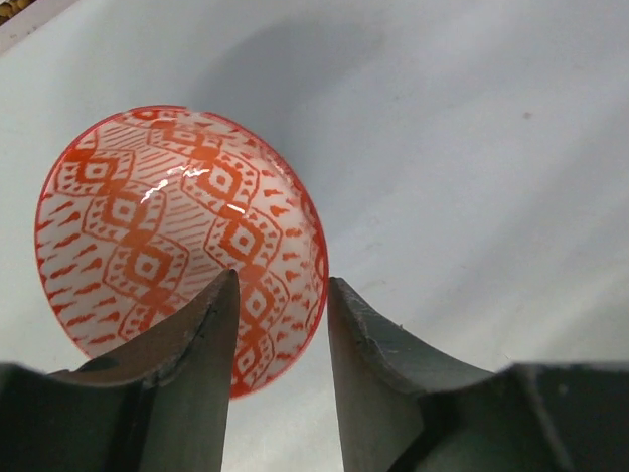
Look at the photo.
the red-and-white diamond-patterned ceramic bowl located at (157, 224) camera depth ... 6.0 inches
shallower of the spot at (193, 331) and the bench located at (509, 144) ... the spot at (193, 331)
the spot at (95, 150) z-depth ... 5.8 inches
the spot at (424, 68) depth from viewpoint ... 7.6 inches
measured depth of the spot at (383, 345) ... 3.4 inches
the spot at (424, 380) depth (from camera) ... 2.5 inches
